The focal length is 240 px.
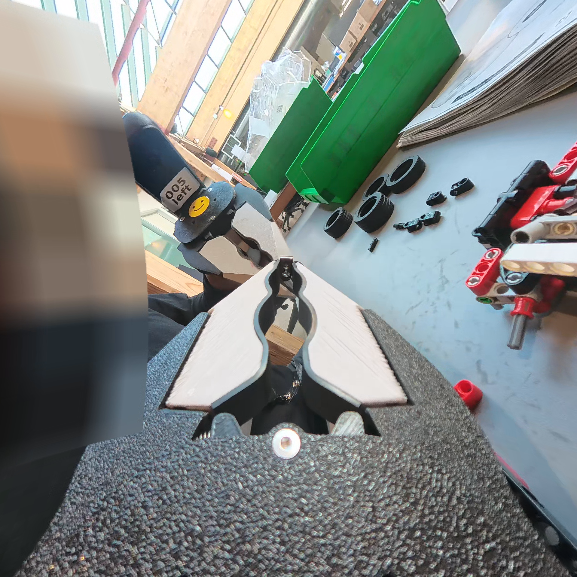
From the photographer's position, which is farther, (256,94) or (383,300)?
(256,94)

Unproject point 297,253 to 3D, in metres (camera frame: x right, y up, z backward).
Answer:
(0.018, 0.073, -0.512)

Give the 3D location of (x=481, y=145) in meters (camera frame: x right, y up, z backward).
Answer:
(0.169, 0.125, -0.211)

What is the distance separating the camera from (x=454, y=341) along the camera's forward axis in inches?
5.48

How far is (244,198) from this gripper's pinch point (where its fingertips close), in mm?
110

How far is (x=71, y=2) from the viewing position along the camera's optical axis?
3.695 metres

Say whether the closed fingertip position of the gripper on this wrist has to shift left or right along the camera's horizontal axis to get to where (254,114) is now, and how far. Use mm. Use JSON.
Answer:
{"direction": "left", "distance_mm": 98}

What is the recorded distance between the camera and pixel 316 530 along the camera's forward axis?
4.0 centimetres

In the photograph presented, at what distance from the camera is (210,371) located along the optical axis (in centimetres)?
7.2

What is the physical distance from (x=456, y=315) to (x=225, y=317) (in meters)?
0.138

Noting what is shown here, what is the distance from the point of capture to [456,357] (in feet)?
0.439

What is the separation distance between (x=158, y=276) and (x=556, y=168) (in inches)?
35.40

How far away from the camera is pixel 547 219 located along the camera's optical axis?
0.095 m

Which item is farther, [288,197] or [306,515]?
[288,197]

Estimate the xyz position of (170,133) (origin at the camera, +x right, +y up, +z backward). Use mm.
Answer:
(-2335, 3065, -4780)

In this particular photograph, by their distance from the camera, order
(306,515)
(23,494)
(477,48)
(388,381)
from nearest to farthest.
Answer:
(306,515)
(388,381)
(23,494)
(477,48)

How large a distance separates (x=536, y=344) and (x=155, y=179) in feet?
0.893

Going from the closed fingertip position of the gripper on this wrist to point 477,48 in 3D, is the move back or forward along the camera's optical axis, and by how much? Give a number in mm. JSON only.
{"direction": "forward", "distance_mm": 155}

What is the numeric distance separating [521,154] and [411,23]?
0.307m

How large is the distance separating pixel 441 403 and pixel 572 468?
6.8 cm

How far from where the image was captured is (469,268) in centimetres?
15.7

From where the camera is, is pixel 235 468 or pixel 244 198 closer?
pixel 235 468

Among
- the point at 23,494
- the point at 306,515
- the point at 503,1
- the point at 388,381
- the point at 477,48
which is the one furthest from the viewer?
the point at 503,1

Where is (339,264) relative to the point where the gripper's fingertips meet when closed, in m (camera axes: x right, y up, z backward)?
(0.068, 0.018, -0.165)

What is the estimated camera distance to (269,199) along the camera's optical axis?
0.917 m

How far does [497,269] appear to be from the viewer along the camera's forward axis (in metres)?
0.117

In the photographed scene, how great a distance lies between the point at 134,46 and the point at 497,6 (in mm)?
6622
